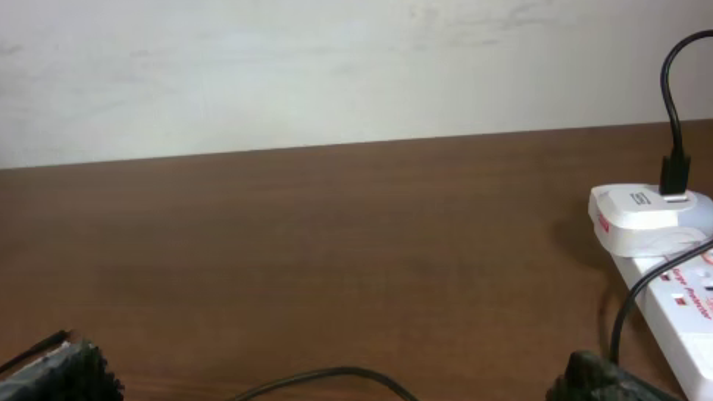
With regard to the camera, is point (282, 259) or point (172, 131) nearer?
point (282, 259)

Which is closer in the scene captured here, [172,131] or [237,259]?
[237,259]

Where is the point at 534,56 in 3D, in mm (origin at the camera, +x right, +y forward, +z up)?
(208, 565, 169)

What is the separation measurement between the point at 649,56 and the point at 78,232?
2.206 ft

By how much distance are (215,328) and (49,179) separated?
0.462 metres

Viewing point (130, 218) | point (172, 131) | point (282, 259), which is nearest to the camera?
point (282, 259)

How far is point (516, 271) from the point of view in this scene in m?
0.379

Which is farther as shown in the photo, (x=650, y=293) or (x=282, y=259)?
(x=282, y=259)

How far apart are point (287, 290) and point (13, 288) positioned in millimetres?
268

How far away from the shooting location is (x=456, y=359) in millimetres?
310

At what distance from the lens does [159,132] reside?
0.658 meters

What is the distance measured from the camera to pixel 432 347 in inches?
12.62

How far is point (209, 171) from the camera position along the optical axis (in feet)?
2.022

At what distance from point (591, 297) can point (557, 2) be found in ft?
1.156

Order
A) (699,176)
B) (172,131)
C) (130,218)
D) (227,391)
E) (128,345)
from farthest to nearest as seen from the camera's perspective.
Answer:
(172,131) > (130,218) > (699,176) > (128,345) > (227,391)

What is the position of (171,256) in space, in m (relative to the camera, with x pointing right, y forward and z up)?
(-0.178, 0.452, -0.054)

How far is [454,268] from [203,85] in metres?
0.416

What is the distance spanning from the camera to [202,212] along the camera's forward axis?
1.712 feet

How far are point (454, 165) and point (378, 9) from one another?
7.95 inches

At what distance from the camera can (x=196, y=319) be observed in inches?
14.56

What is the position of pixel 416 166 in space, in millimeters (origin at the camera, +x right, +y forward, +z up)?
(69, 557, 39)

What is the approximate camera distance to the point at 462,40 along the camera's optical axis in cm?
56.4

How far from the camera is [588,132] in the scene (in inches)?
22.98
